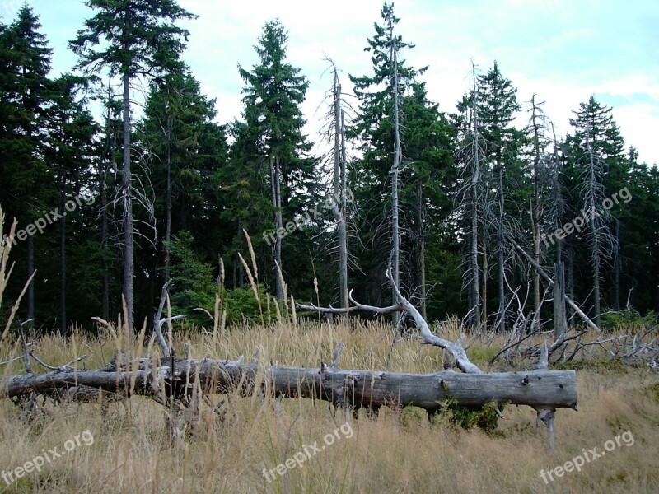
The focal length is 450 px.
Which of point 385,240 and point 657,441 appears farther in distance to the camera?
point 385,240

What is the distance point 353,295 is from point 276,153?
9.22 metres

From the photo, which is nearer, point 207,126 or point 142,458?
point 142,458

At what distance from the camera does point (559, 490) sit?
3.21 meters

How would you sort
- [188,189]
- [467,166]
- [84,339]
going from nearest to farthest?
[84,339]
[467,166]
[188,189]

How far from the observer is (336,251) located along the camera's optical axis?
772 inches

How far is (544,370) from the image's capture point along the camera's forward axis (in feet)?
13.9

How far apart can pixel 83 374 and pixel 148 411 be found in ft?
2.41

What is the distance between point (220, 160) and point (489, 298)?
754 inches

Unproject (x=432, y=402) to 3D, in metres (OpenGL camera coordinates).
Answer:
(0.98, -1.48, -4.29)

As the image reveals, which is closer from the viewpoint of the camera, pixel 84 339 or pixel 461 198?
pixel 84 339

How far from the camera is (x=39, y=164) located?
18.5m

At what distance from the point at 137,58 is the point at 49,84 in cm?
988

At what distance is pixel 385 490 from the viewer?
10.2ft

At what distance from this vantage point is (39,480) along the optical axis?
292 centimetres

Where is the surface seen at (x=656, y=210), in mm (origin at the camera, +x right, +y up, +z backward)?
(20939, 2344, -28797)

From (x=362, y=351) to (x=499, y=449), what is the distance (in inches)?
151

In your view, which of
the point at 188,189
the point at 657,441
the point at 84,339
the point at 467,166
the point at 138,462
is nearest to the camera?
the point at 138,462

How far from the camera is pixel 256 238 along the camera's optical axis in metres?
21.8

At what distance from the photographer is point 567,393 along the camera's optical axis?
4.11 meters

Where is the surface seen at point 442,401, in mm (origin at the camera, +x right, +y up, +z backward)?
(1070, -1459, -4254)

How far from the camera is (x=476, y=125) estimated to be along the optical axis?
61.4ft

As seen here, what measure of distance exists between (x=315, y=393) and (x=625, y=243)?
31.3 m
